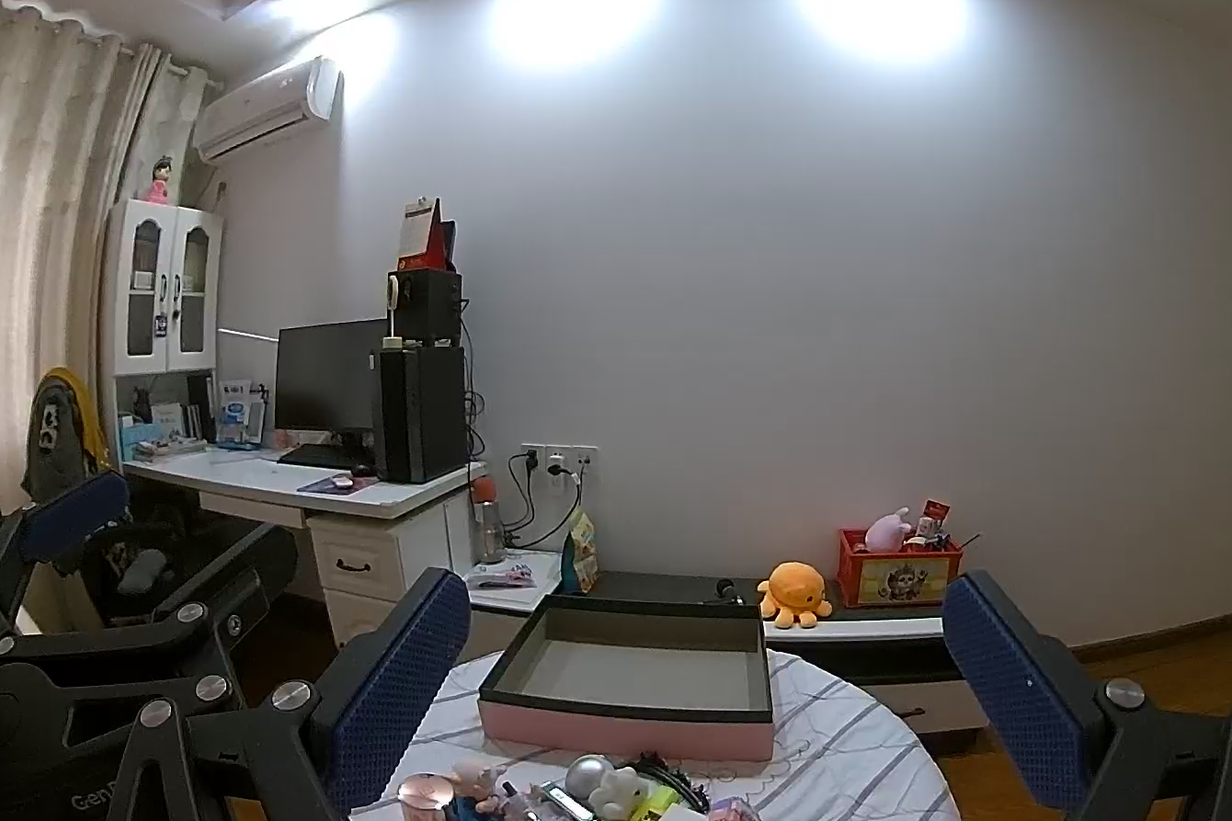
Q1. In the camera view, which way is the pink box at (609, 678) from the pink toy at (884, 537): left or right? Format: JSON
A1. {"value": "left"}

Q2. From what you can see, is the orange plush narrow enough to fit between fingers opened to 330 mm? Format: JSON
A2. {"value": true}

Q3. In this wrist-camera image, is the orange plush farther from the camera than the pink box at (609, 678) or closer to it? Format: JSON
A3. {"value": "farther"}

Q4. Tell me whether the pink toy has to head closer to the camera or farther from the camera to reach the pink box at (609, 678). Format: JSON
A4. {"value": "closer"}

